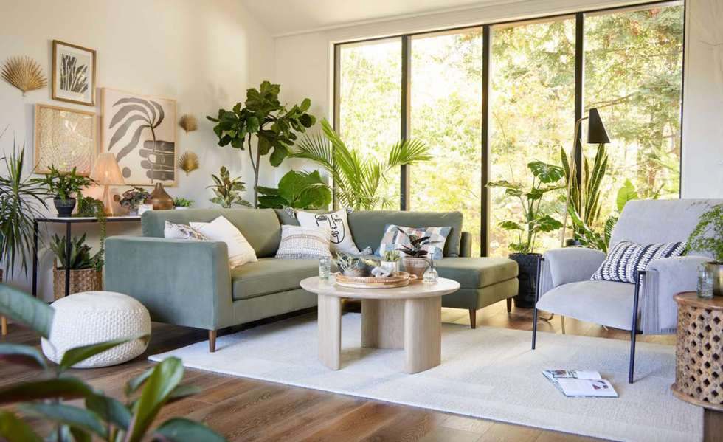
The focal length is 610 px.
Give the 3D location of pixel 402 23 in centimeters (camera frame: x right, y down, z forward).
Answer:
(44, -211, 658)

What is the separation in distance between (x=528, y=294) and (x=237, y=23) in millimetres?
4262

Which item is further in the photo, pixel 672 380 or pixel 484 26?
pixel 484 26

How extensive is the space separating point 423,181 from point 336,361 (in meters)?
3.79

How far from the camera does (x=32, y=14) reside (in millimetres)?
4680

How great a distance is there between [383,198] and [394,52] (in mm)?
1630

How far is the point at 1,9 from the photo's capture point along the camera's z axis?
4469 mm

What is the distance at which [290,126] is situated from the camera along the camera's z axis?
21.7ft

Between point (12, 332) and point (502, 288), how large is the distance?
10.9ft

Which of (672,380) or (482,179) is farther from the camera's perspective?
(482,179)

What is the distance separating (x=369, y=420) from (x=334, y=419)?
0.14 metres

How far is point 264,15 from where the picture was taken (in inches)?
276

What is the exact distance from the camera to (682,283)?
9.63 ft

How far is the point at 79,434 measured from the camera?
69cm

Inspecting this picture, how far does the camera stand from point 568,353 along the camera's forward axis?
11.5ft

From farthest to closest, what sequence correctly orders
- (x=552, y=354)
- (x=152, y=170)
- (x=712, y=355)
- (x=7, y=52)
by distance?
1. (x=152, y=170)
2. (x=7, y=52)
3. (x=552, y=354)
4. (x=712, y=355)

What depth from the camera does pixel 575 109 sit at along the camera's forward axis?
19.1ft

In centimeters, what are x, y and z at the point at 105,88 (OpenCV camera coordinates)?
(-219, -114, 527)

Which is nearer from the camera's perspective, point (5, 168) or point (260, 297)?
point (260, 297)

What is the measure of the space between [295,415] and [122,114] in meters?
3.88

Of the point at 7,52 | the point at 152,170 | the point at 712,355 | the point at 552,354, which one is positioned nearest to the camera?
the point at 712,355

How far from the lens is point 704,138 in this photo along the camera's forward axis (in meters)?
5.19

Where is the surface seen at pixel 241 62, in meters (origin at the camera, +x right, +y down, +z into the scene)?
(-1.34, -1.77, 6.84)
